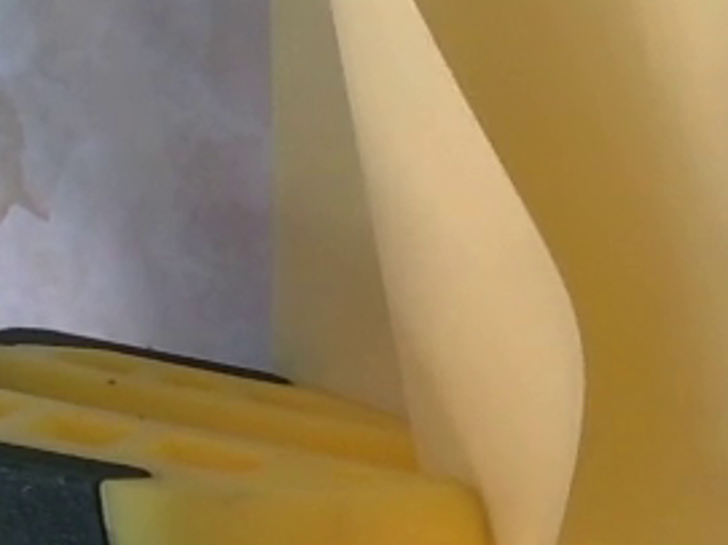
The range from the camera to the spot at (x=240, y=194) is 16 cm.
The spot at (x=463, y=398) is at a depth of 11 cm.
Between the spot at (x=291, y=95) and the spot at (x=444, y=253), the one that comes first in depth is the spot at (x=444, y=253).
